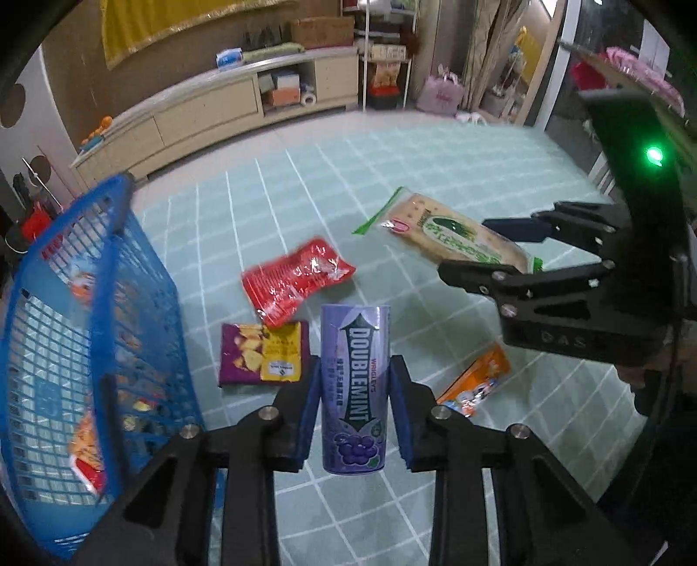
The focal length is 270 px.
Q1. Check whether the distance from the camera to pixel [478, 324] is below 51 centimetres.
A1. Yep.

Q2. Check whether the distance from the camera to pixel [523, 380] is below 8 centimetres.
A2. Nope.

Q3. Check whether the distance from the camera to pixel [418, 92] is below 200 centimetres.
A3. Yep.

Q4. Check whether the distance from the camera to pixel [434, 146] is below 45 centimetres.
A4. Yep.

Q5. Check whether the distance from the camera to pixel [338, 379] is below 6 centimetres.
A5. Nope.

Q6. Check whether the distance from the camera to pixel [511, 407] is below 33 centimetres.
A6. Yep.

